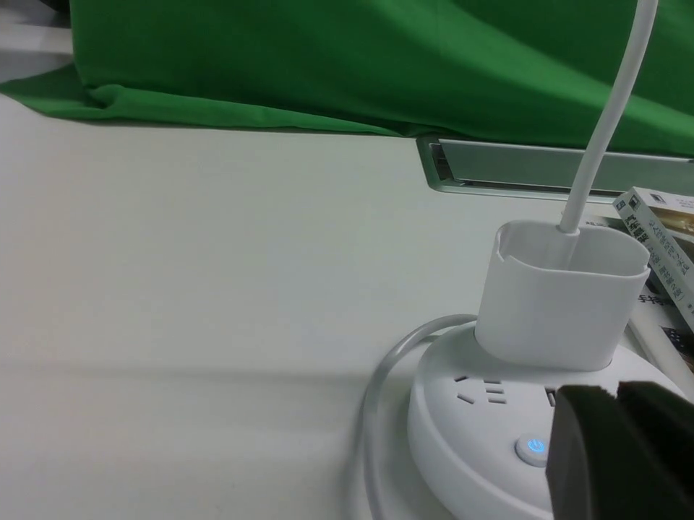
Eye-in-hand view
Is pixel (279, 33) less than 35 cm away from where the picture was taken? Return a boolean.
False

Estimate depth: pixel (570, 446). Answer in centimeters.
10.5 cm.

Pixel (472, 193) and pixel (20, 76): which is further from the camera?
Pixel (20, 76).

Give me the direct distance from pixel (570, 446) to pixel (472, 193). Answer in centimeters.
43.9 cm.

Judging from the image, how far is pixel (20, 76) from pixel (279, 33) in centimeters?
27.7 cm.

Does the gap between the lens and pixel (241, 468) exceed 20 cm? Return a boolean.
True

